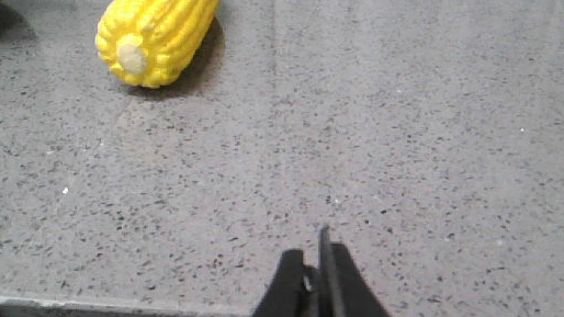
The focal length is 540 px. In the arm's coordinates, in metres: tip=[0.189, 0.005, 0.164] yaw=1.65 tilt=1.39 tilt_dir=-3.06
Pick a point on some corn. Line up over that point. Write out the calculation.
Corn: pixel (162, 20)
Where the gripper would land: below the image
Offset right in the image ≈ -0.080 m
Offset up in the image ≈ 0.193 m
Image right, in the arm's axes = (cos(yaw), sin(yaw)) = (cos(1.65), sin(1.65)) = (-0.079, 0.997)
Image up, in the arm's axes = (-sin(yaw), cos(yaw)) = (-0.997, -0.079)
Move = offset right × image right + offset up × image up = -0.080 × (-0.079, 0.997) + 0.193 × (-0.997, -0.079) = (-0.186, -0.095) m
Target = tip + move = (0.189, 0.005) + (-0.186, -0.095) = (0.003, -0.090) m
Length of the move = √((-0.186)² + (-0.095)²) = 0.209 m
Already lined up (within 0.02 m)? 0.209 ≥ 0.02, so no
